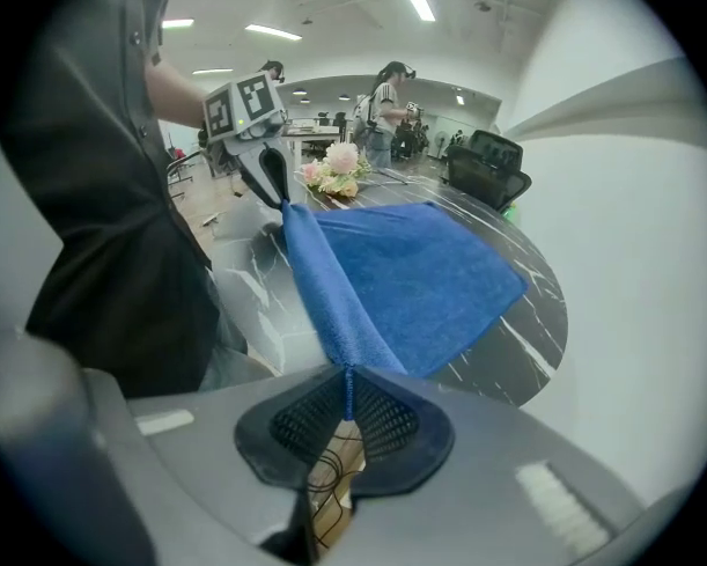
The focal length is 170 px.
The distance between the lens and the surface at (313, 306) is 167 mm.
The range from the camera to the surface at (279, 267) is 206 mm.
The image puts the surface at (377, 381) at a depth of 85 mm.
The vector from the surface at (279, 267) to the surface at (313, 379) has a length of 157 mm.
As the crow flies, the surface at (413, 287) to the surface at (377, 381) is 141 mm.
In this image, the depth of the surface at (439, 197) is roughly 469 mm.
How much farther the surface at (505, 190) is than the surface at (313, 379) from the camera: 678 mm.
